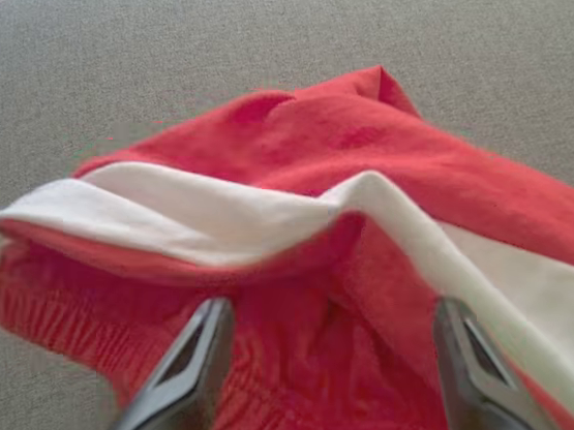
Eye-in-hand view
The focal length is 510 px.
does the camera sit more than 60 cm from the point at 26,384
No.
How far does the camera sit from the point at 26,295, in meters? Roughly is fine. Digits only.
0.16
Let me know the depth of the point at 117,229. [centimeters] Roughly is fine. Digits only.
15
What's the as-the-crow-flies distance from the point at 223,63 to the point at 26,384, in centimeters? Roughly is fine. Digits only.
19
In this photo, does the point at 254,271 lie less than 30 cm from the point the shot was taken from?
Yes.
